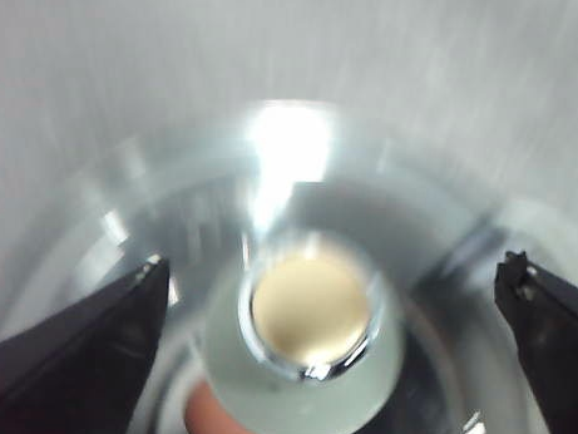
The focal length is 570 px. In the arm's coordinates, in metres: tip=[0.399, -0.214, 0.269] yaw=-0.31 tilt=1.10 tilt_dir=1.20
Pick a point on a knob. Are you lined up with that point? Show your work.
Knob: at (312, 309)
Going straight down, the gripper lands at: (312, 370)
Offset right in the picture ≈ -0.001 m
Offset up in the picture ≈ 0.017 m
Picture right, in the arm's axes = (cos(yaw), sin(yaw)) = (cos(-0.31), sin(-0.31)) = (0.952, -0.305)
Picture up, in the arm's axes = (-sin(yaw), cos(yaw)) = (0.305, 0.952)
Move = offset right × picture right + offset up × picture up = -0.001 × (0.952, -0.305) + 0.017 × (0.305, 0.952) = (0.004, 0.016) m
Target = tip + move = (0.399, -0.214) + (0.004, 0.016) = (0.403, -0.198) m
Length of the move = √(0.004² + 0.016²) = 0.016 m
Lined up (within 0.02 m)? 0.016 < 0.02, so yes
